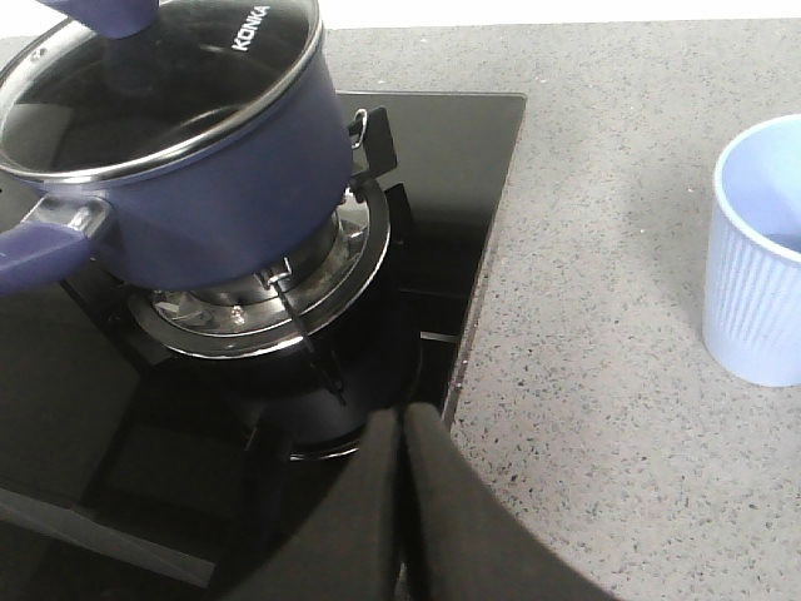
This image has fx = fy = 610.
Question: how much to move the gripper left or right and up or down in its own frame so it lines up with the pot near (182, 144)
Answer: left 3.5 inches; up 1.5 inches

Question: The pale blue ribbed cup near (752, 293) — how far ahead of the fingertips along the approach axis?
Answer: ~5.1 inches

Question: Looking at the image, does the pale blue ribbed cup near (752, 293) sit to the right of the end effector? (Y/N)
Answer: Y

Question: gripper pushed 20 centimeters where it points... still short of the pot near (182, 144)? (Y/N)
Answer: N

